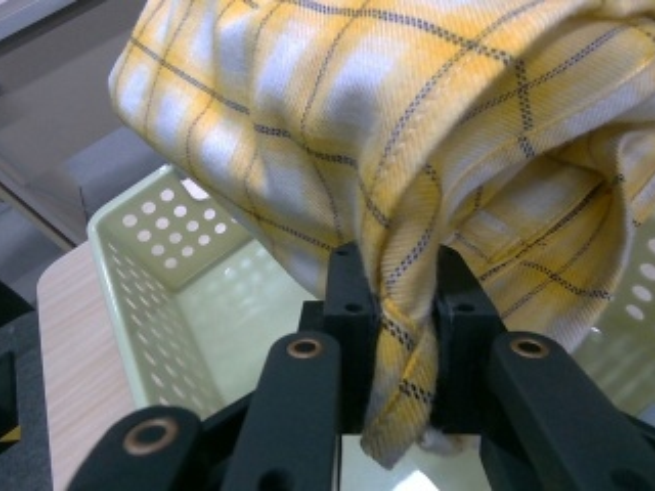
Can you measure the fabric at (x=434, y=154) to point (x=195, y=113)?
94 millimeters.

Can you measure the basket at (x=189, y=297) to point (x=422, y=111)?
299 millimeters.

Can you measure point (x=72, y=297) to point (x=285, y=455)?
405 millimeters.

